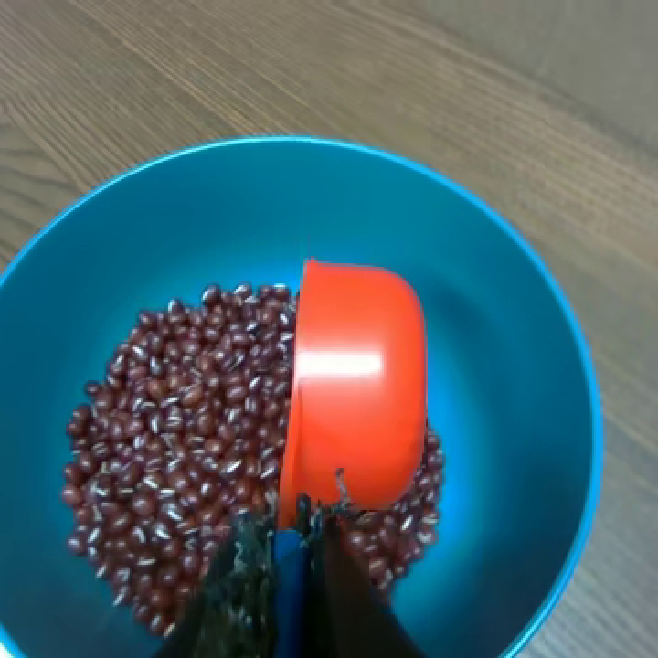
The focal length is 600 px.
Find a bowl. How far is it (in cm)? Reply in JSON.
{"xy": [512, 313], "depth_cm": 18.0}
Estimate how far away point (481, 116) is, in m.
0.35
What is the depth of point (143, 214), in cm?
19.6
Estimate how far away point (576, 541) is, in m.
0.13
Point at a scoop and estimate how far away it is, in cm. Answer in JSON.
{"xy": [355, 395], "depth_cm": 12.3}
